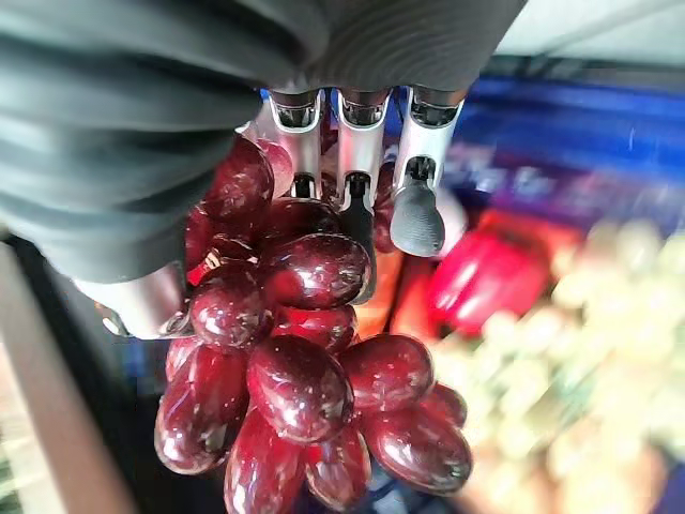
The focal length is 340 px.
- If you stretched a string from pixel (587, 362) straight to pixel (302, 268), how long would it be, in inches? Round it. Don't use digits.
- nine inches
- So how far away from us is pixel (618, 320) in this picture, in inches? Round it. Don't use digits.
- eight inches
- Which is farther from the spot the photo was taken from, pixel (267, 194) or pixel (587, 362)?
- pixel (587, 362)
